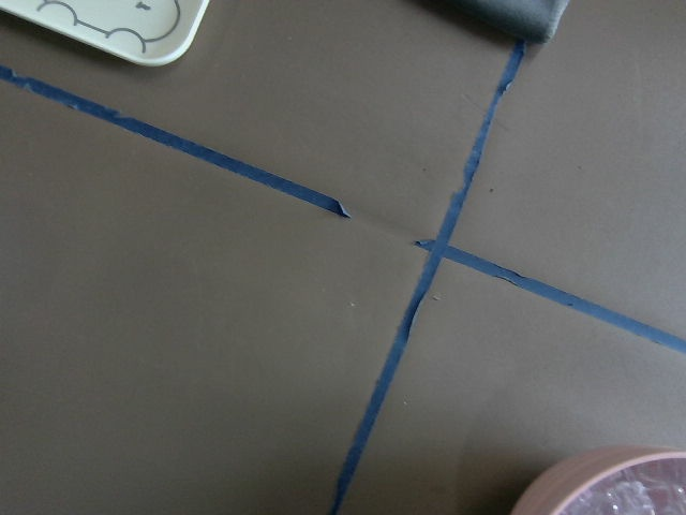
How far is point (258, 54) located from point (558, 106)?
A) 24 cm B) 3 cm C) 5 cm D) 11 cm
A)
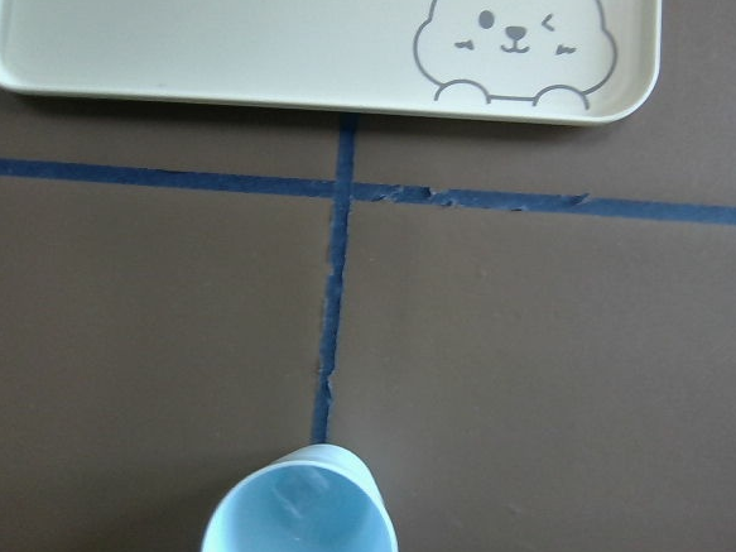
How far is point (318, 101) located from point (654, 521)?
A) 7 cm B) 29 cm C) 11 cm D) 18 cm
B)
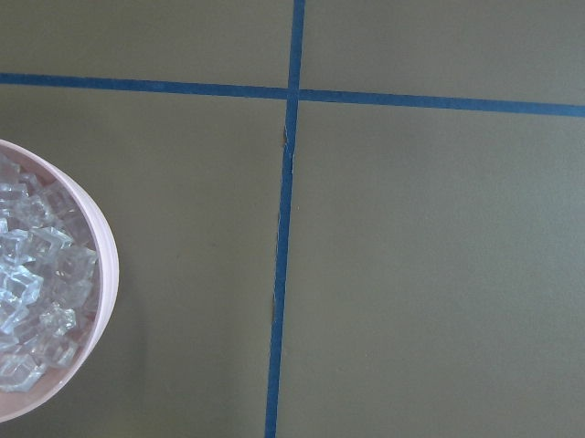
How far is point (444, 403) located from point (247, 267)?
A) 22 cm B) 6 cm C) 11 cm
A)
